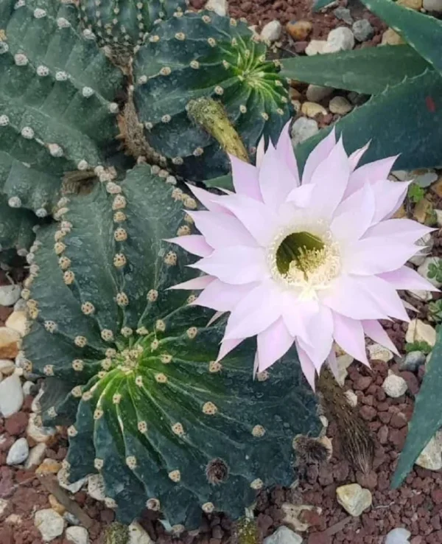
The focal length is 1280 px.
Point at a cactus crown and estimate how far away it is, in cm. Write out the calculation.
Location: (152, 363)
Edge pixels: (70, 201), (235, 517)
Span in the image = sqrt((235 - 70)^2 + (517 - 201)^2) = 356 px
Physical span: about 14.7 cm
Depth = focal length * physical span / span in the image = 1280 * 14.7 / 356 = 52.9 cm
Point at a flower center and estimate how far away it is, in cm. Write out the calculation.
Location: (305, 259)
Edge pixels: (269, 255), (339, 263)
Span in the image = sqrt((339 - 269)^2 + (263 - 255)^2) = 70 px
Physical span: about 2.7 cm
Depth = focal length * physical span / span in the image = 1280 * 2.7 / 70 = 49.4 cm
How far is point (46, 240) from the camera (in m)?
0.597
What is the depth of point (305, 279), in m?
0.475
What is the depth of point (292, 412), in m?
0.531
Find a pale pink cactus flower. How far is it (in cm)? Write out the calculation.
Location: (305, 253)
Edge pixels: (177, 288), (431, 228)
Span in the image = sqrt((431 - 177)^2 + (288 - 228)^2) = 261 px
Physical span: about 9.6 cm
Depth = focal length * physical span / span in the image = 1280 * 9.6 / 261 = 47.1 cm
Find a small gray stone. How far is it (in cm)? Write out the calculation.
Location: (353, 498)
Edge pixels: (336, 489), (369, 506)
Span in the image = sqrt((369 - 336)^2 + (506 - 489)^2) = 37 px
Physical span: about 1.7 cm
Depth = focal length * physical span / span in the image = 1280 * 1.7 / 37 = 58.8 cm
